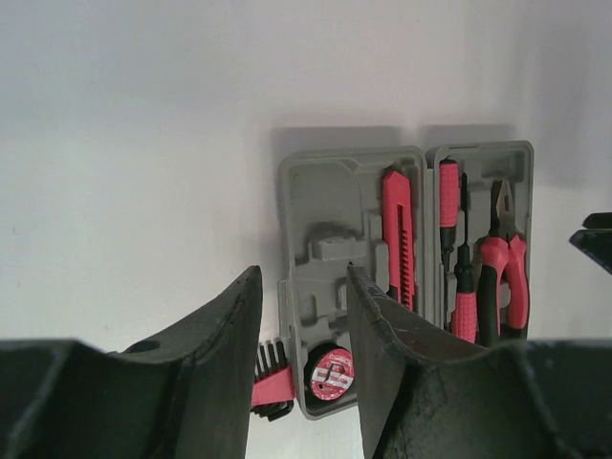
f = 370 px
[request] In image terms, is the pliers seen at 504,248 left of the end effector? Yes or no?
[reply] No.
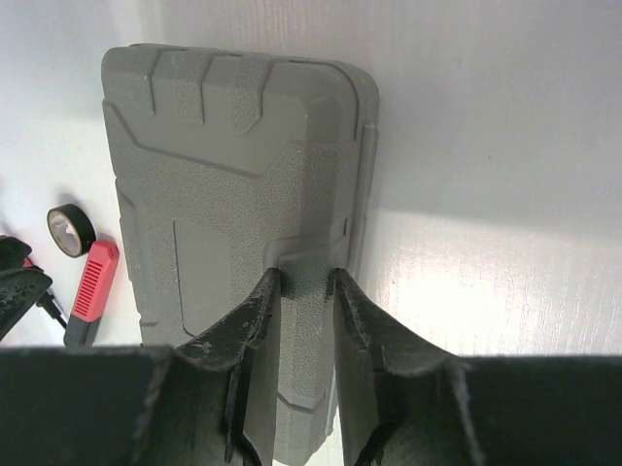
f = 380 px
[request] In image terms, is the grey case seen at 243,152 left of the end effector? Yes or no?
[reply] Yes.
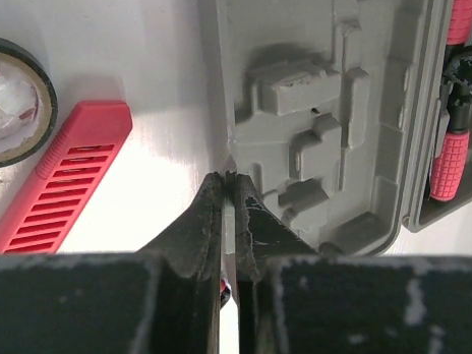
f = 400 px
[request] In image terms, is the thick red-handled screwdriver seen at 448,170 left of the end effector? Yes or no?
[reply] No.
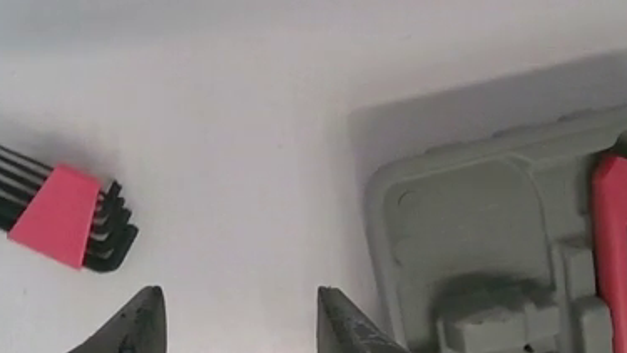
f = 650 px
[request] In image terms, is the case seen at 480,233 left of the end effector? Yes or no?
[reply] No.
